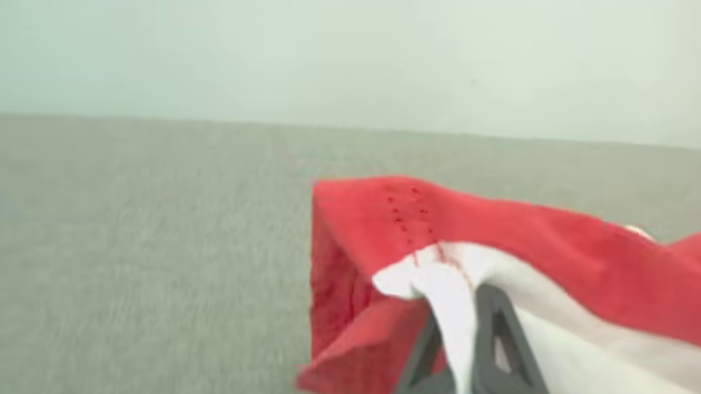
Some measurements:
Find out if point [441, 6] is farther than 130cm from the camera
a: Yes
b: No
b
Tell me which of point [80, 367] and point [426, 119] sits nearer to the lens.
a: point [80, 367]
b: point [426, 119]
a
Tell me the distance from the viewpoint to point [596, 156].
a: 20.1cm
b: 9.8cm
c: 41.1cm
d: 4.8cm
c
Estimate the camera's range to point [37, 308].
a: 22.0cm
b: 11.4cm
a
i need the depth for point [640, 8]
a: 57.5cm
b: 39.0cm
a
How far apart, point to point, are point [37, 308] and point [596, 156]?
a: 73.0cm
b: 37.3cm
b
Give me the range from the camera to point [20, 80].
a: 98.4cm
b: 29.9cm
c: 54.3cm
c
